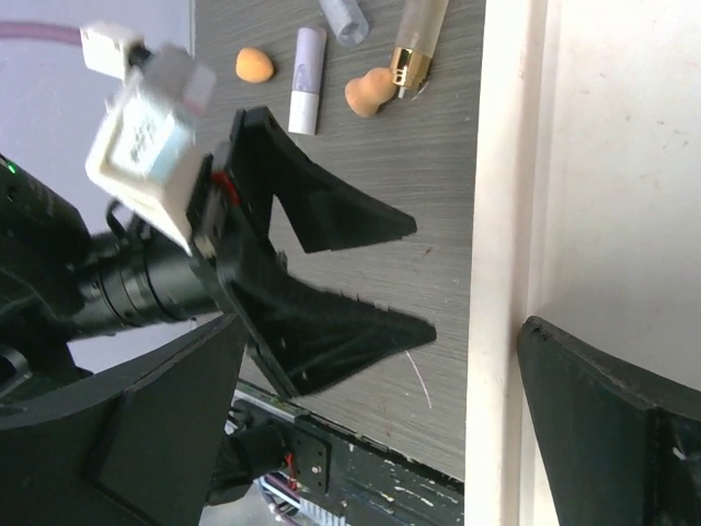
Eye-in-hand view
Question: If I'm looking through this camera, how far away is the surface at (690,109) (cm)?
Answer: Approx. 11.8 cm

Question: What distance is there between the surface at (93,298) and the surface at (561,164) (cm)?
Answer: Approx. 22.5 cm

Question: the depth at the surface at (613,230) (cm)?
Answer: Approx. 12.9 cm

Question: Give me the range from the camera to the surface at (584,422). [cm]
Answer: Approx. 9.7 cm

